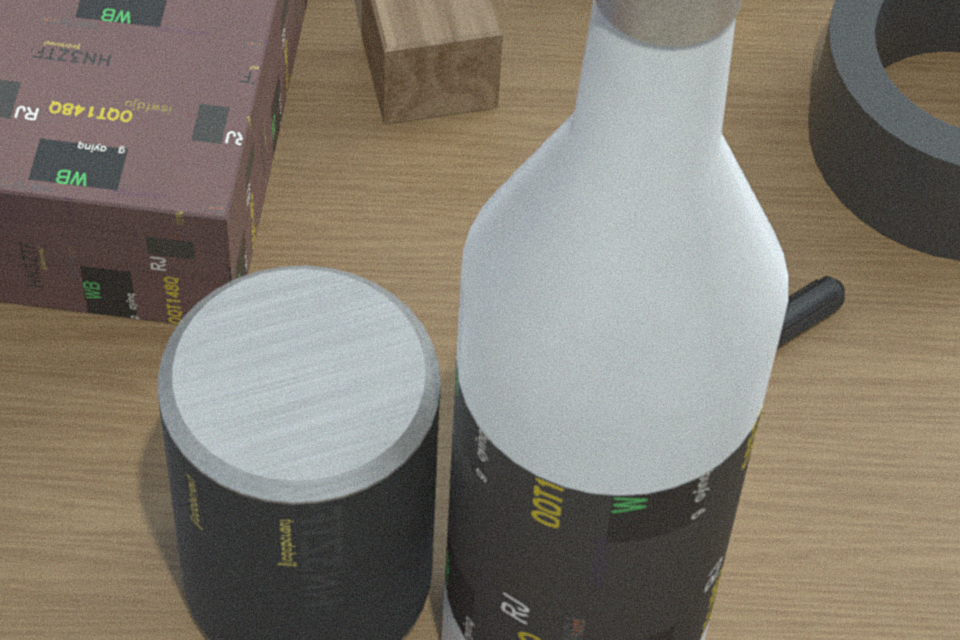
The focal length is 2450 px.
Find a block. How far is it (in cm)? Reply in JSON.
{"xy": [432, 56], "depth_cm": 80.4}
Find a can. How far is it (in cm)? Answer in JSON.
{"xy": [302, 457], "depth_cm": 62.6}
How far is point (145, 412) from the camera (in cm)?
76.1
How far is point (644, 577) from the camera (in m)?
0.613
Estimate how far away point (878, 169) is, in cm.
78.9
